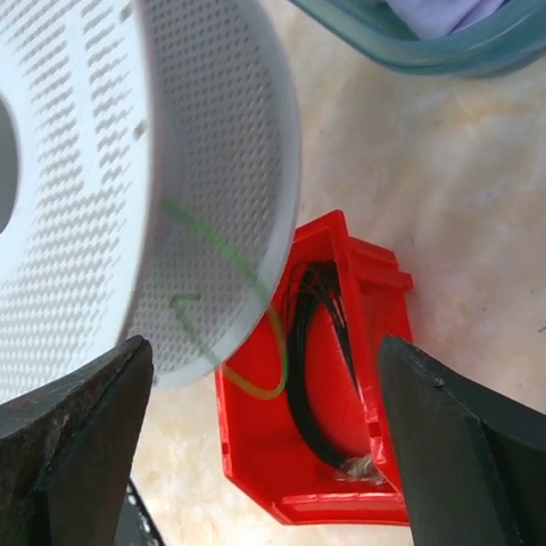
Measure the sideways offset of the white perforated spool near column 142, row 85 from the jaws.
Left: 2.9 cm.
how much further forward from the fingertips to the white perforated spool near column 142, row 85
3.2 cm.
